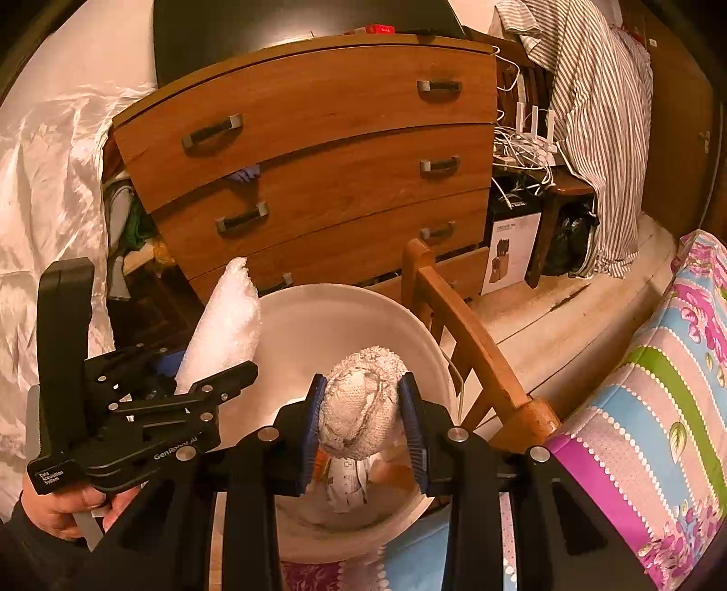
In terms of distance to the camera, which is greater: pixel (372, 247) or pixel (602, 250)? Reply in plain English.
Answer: Farther: pixel (602, 250)
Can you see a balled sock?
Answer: Yes.
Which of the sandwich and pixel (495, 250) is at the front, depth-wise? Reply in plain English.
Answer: I can't tell, because I don't see any sandwich.
